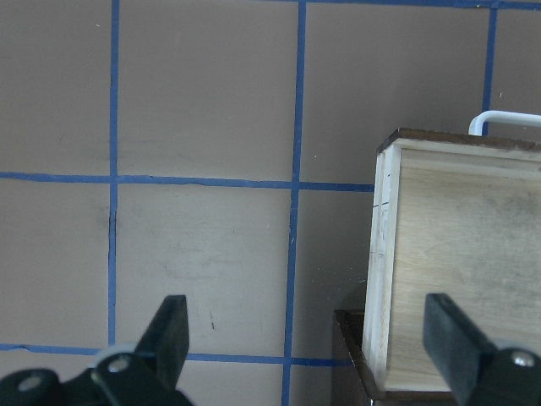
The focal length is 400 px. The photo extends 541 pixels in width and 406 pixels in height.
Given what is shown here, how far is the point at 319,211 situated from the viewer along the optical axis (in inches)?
20.45

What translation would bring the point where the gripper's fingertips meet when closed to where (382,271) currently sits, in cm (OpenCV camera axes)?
(8.7, 2.6, 21.3)

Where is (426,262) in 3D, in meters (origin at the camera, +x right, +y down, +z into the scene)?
(0.153, 0.063, 0.406)

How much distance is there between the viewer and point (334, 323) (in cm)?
51.9

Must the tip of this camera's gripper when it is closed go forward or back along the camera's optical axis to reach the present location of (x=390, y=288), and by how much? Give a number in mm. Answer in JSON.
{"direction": "forward", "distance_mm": 215}

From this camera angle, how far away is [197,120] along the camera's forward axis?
1.685ft

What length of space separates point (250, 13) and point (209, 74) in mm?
92

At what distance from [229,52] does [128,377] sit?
0.476m

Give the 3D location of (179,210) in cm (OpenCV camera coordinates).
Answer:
(-12.9, 1.1, 52.2)

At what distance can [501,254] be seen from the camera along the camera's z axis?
1.333ft

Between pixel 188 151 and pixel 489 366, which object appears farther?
pixel 188 151

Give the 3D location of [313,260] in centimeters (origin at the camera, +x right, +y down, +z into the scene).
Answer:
(4.7, 7.7, 52.3)

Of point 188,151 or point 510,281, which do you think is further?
point 188,151

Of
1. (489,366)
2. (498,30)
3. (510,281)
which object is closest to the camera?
(489,366)

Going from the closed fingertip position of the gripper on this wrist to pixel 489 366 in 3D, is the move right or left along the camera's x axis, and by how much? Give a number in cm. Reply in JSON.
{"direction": "right", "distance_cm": 4.0}

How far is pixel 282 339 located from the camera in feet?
1.742

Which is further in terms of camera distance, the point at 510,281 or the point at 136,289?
the point at 136,289

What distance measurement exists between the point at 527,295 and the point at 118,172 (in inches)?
19.55

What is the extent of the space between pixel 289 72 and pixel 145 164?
0.222m

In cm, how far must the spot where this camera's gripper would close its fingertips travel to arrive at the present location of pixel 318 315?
38.9

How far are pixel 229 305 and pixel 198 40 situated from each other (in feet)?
1.146

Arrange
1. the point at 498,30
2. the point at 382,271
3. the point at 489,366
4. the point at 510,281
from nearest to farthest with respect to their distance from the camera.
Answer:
the point at 489,366, the point at 382,271, the point at 510,281, the point at 498,30

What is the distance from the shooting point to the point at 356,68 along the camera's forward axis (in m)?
0.507

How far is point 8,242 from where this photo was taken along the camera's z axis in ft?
1.731

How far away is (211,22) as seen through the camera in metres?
0.505

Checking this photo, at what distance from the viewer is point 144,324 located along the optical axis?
53.3 cm

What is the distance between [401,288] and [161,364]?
1.102 ft
